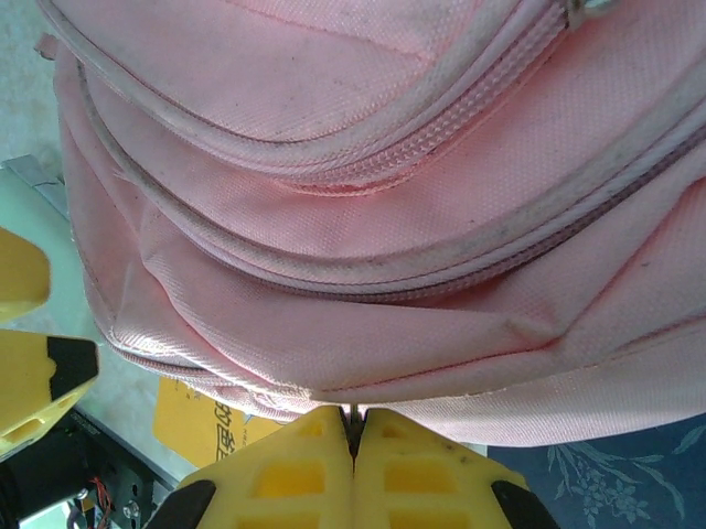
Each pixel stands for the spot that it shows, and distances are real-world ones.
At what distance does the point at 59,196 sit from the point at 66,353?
9.50 inches

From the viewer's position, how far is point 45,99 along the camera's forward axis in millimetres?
378

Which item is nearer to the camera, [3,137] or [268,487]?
[268,487]

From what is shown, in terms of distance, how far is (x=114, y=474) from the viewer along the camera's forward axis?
0.378 metres

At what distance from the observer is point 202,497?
0.059m

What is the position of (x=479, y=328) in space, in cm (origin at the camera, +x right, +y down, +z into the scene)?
(2.4, 1.2, 8.4)

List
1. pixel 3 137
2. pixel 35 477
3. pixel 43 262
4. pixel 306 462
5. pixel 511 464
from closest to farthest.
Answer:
pixel 306 462
pixel 43 262
pixel 511 464
pixel 35 477
pixel 3 137

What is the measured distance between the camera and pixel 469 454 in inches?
2.77

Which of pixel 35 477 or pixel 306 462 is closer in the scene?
pixel 306 462

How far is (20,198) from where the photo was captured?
33.5cm

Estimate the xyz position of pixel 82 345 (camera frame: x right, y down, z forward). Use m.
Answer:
(-0.097, 0.027, 0.155)

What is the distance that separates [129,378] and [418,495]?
1.189ft

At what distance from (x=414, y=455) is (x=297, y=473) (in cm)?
2.0

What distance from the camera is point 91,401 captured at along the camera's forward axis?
0.401m

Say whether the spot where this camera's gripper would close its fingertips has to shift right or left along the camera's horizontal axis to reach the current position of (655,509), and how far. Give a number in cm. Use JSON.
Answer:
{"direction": "right", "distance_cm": 10.7}

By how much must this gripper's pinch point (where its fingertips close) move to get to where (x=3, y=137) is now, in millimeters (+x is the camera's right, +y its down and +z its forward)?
(-350, -168, 336)

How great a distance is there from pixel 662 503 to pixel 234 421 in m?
0.219

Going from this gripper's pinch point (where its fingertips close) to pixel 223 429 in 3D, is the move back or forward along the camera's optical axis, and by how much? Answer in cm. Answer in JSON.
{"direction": "forward", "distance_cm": 18.4}

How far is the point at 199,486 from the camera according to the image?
6.2 cm

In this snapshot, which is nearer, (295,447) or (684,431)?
(295,447)

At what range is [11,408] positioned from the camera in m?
0.138

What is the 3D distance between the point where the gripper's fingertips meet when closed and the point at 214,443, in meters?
0.225

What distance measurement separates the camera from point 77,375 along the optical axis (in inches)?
5.88

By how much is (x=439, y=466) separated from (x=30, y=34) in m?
0.488

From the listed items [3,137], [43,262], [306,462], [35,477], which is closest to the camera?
[306,462]

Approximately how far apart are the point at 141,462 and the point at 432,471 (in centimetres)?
37.8

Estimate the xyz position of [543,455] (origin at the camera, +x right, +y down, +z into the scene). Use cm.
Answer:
(7.6, 7.5, 17.2)
